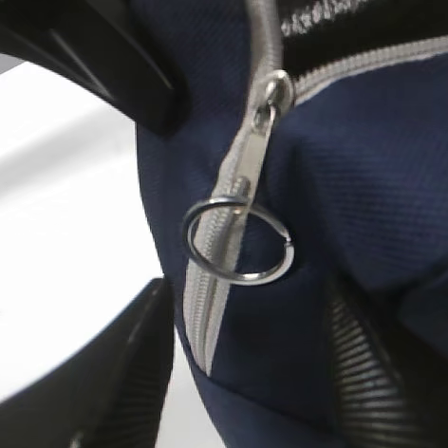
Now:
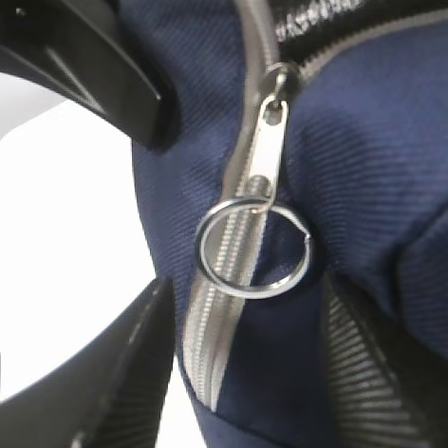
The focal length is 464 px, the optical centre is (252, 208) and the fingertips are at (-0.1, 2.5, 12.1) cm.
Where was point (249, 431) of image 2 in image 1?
[241, 394]
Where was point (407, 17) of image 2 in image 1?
[414, 41]
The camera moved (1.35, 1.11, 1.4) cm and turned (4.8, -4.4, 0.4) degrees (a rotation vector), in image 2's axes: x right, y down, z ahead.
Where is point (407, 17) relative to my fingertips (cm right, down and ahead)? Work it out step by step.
Same point in image 1: (414, 41)
Lens distortion: small
With the camera's turn undone = (414, 41) rotated by (-4.8, 4.4, -0.4) degrees = (449, 78)
Shift in y = 78 − 17 = 61 px
Pixels from centre = 78 − 208 = -130 px
Depth = (focal length × move down − pixels from centre × move ahead) ÷ shift = (464 × 1.11 − (-130) × 1.4) ÷ 61 = (515.04 − (-182)) ÷ 61 = 697.04 ÷ 61 = 11.4 cm
Right of the camera = (x − centre x) × depth ÷ focal length = (407 − 252) × 11.4 ÷ 464 = 3.8 cm
Down from the camera = (y − centre y) × depth ÷ focal length = (17 − 208) × 11.4 ÷ 464 = -4.7 cm
From the fingertips = (right, down, depth) − fingertips = (3.8, -4.7, 11.4) − (-0.1, 2.5, 12.1) = (3.9, -7.2, -0.7) cm
Between the fingers? no
